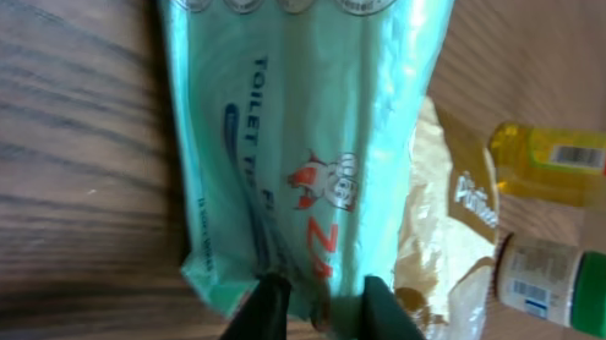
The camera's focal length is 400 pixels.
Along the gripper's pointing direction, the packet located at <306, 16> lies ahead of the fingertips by 0.014 m.
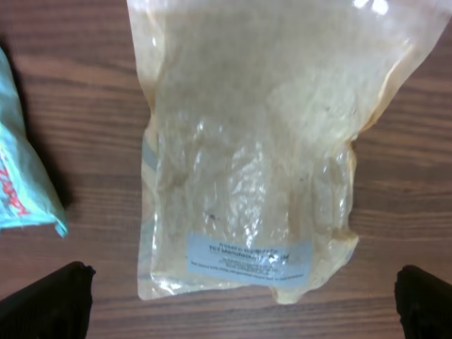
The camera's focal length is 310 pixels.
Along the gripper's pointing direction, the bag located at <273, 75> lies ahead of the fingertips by 0.110 m.
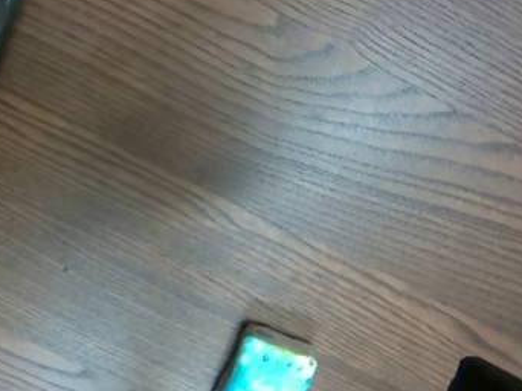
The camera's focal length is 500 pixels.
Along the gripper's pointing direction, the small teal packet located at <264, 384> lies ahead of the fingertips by 0.179 m.
